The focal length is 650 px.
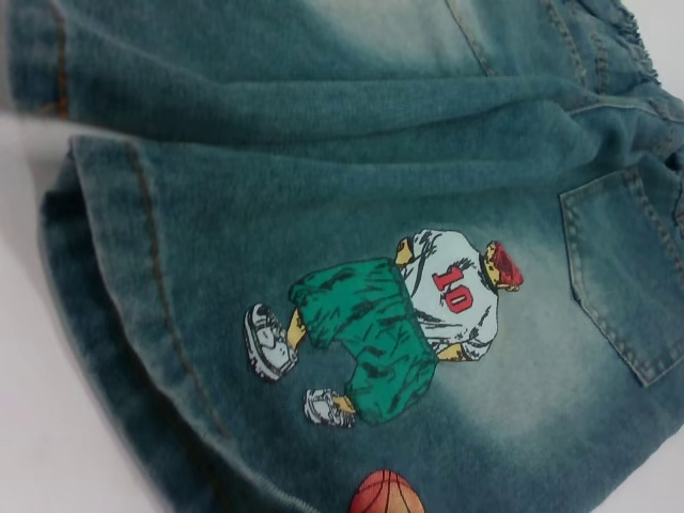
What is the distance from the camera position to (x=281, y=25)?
0.898 ft

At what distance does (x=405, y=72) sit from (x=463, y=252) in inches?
3.80

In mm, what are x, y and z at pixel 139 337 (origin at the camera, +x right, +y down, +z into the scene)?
(-54, 21, 180)

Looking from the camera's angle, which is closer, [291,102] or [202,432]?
[202,432]

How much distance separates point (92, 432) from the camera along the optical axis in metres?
0.168

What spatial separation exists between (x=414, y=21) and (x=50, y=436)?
270 millimetres

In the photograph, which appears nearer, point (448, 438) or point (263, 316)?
point (263, 316)

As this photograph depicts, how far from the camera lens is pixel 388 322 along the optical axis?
248 mm

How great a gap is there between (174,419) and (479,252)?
17.2cm

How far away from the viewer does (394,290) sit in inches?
10.11

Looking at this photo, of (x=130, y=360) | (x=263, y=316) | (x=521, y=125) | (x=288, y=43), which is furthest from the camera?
(x=521, y=125)

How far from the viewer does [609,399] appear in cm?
32.5

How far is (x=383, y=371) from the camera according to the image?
0.777ft

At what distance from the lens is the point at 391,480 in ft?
0.718

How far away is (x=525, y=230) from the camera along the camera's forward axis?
0.335 m

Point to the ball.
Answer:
(386, 497)

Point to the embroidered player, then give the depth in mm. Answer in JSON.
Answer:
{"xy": [395, 320], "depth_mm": 251}

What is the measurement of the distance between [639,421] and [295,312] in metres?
0.209

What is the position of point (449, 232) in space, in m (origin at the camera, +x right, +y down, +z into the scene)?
(0.052, -0.013, 0.293)
